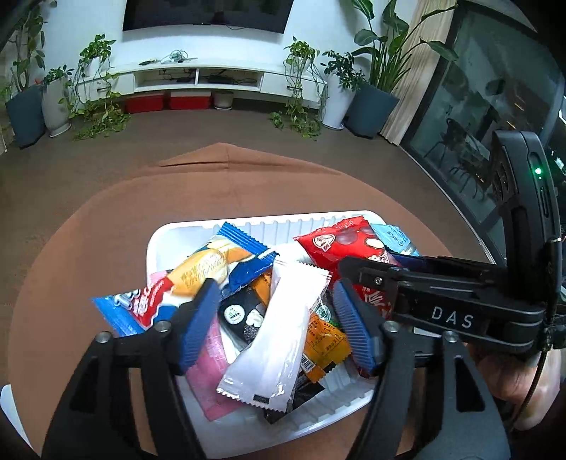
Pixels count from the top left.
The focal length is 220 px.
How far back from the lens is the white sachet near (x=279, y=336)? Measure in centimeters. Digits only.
11.5
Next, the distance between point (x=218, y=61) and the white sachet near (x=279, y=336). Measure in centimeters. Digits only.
181.7
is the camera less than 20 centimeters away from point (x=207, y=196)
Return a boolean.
False
